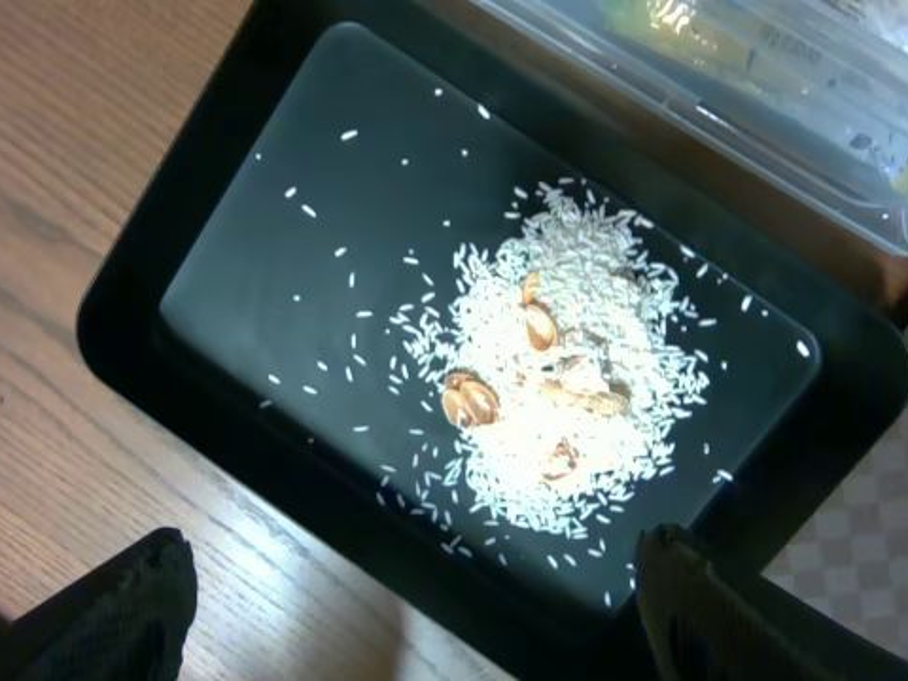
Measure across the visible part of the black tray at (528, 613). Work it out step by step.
Real span ≈ 27.2 cm
Edge pixels: (179, 136), (775, 549)
Span in the image = √((775 − 179)² + (549 − 136)²) = 725 px
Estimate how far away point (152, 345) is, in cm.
28.2
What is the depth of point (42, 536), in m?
0.307
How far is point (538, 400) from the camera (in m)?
0.259
